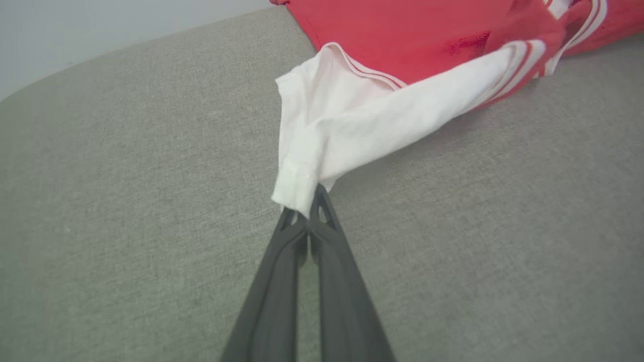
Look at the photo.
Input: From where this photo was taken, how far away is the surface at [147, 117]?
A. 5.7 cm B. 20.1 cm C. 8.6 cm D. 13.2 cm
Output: B
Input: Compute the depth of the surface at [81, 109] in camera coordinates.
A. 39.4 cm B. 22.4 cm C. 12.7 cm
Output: B
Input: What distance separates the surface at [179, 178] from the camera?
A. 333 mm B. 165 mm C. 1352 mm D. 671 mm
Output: B
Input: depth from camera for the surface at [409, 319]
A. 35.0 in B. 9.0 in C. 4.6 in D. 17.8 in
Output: C
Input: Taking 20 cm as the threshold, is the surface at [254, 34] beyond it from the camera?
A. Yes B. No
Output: A
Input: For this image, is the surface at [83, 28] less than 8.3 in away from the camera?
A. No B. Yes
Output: A
